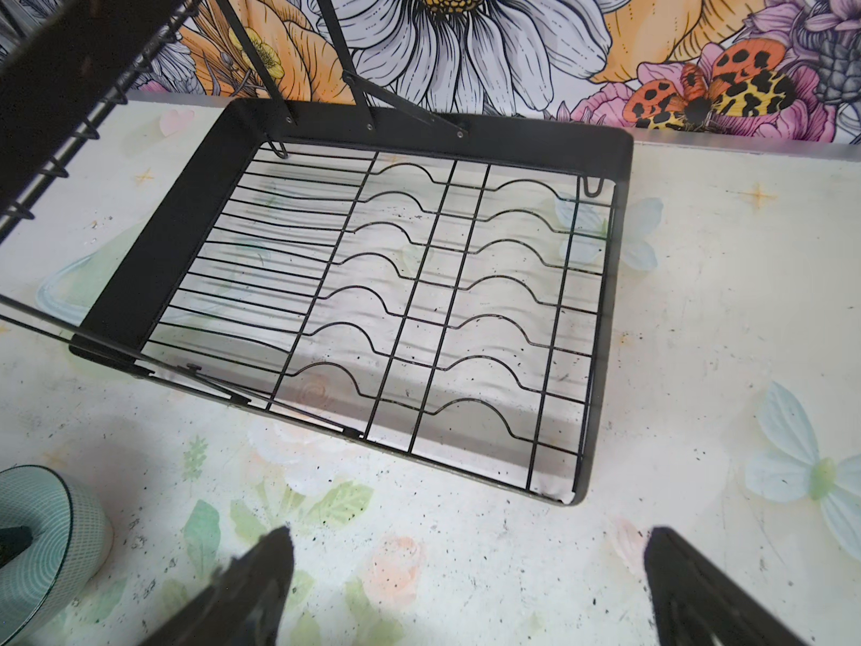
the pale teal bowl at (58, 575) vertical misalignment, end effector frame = down 16 cm
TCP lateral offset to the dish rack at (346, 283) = left 11 cm
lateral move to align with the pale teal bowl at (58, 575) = left 28 cm
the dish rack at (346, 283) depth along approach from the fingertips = 27 cm
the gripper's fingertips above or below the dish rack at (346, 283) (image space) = below
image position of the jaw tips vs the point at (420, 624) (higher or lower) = higher
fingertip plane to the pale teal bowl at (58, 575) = 10 cm
